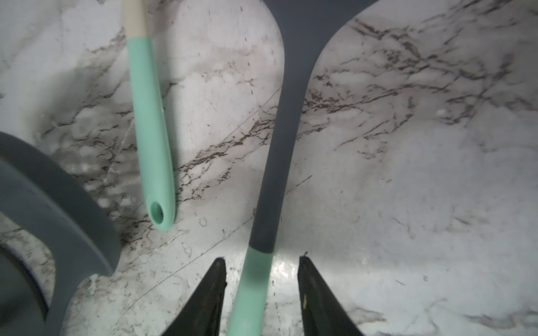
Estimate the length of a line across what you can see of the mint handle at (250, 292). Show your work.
True size ~ 1.9 cm
Edge pixels: (237, 290), (266, 295)
Apparent size = sqrt((266 - 237)**2 + (295 - 290)**2) = 29 px
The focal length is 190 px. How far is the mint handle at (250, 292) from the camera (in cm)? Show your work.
Depth = focal length * true size / apparent size = 190 * 1.9 / 29 = 12.4 cm
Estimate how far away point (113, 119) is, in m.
0.134
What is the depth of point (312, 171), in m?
0.112
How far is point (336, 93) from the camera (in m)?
0.107
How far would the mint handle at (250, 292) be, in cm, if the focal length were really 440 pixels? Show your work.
Depth = focal length * true size / apparent size = 440 * 1.9 / 29 = 28.8 cm
